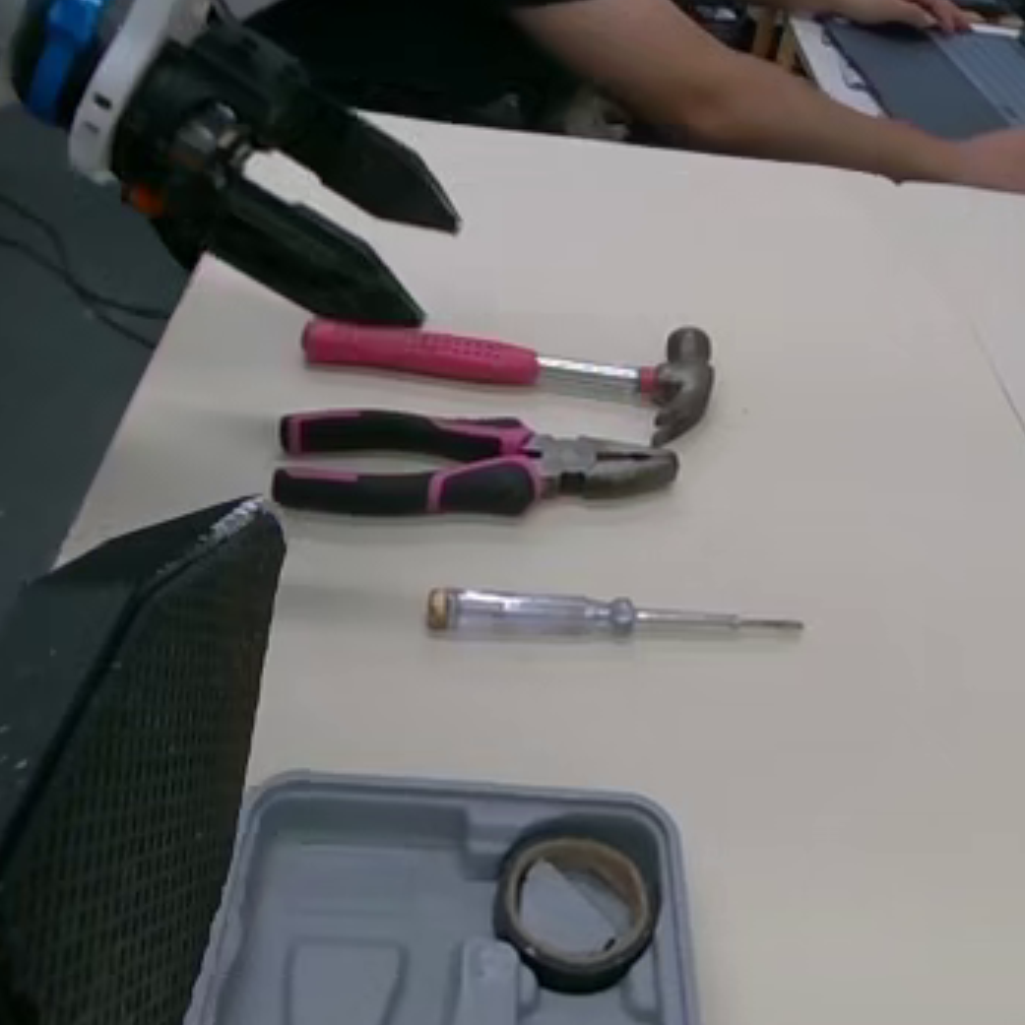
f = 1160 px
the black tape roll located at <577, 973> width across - 1.6 inches
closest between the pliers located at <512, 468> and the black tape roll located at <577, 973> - The black tape roll
